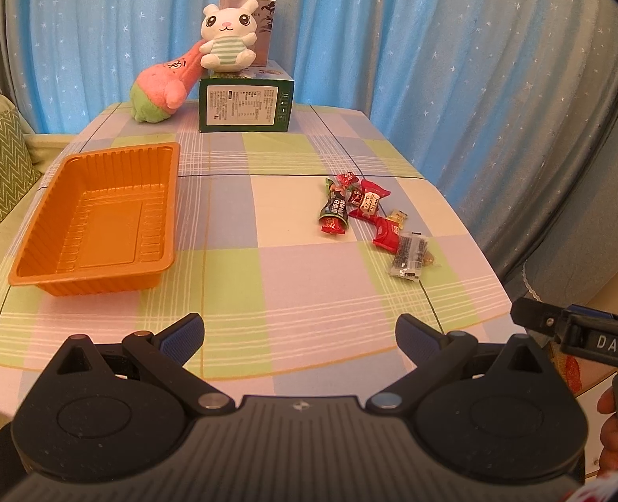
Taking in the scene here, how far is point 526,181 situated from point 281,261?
1103mm

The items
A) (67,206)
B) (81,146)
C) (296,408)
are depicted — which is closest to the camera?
(296,408)

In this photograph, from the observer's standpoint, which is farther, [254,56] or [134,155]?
[254,56]

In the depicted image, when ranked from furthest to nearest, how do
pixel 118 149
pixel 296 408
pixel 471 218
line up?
pixel 471 218 → pixel 118 149 → pixel 296 408

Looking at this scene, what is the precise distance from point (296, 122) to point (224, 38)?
0.294 meters

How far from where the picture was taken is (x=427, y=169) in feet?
3.549

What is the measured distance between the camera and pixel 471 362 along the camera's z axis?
0.263 feet

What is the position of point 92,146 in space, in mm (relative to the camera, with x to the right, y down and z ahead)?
(-479, -230, 495)

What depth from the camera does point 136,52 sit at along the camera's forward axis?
2.344ft

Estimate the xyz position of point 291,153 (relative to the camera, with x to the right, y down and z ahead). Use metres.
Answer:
(-0.036, -0.200, 0.586)

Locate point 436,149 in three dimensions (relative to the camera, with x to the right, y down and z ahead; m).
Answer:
(0.493, -0.385, 1.010)

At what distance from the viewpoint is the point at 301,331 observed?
0.323 meters

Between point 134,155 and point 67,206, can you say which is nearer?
point 67,206

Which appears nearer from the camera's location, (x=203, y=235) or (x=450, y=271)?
(x=203, y=235)

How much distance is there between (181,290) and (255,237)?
132 mm

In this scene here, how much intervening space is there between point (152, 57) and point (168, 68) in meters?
0.339

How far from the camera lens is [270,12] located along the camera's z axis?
1.756ft

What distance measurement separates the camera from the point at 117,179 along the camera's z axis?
1.361 feet

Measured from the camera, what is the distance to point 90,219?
0.365 metres

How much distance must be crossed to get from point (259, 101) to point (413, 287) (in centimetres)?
49.2

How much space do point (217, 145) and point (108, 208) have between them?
0.265m

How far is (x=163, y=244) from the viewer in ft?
0.945

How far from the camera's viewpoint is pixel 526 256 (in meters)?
1.202
